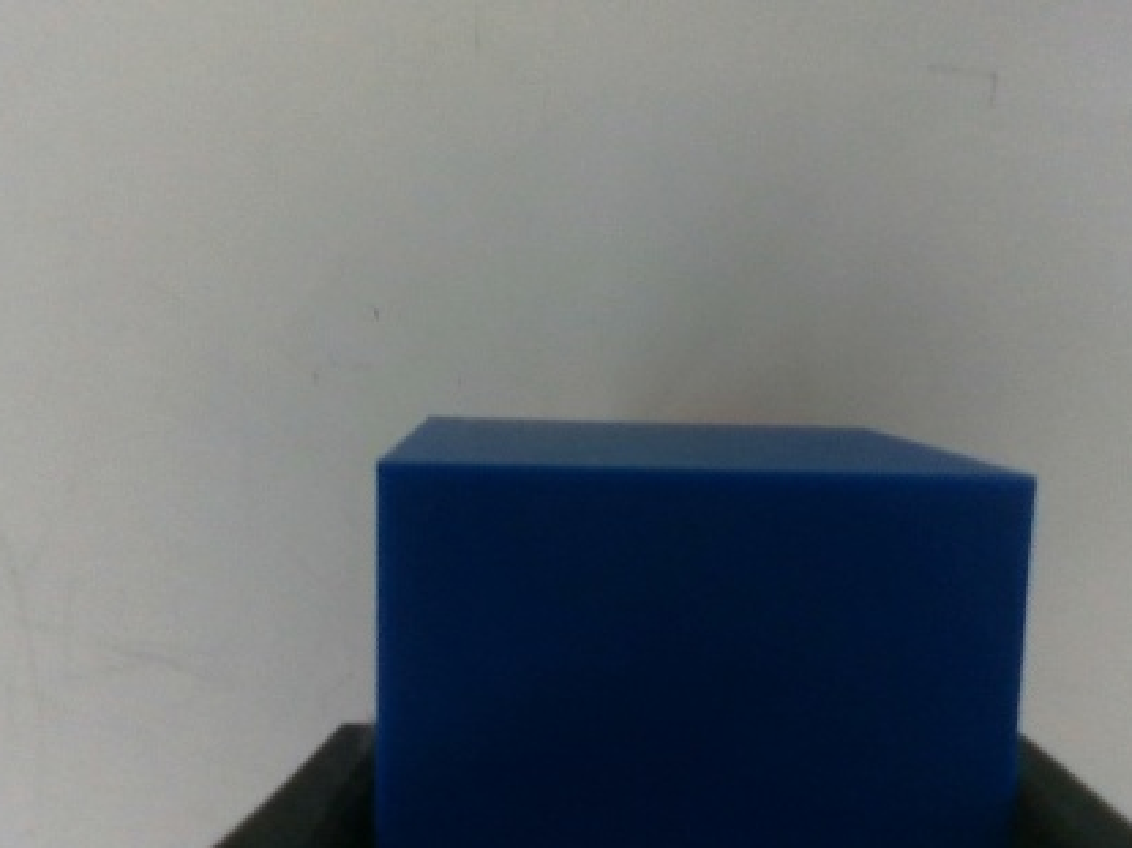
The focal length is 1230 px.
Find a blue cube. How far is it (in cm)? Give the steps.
Position in the image: (702, 693)
Edge pixels: (378, 699), (1019, 706)
Apparent size = √((1019 - 378)² + (706 - 699)²) = 641 px
Real size ≈ 5.4 cm
Distance from the camera = focal length × real size / apparent size = 1230 × 5.4 / 641 = 10.4 cm
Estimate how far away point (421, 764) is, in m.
0.101
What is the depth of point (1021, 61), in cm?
27.1
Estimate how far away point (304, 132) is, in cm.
27.3
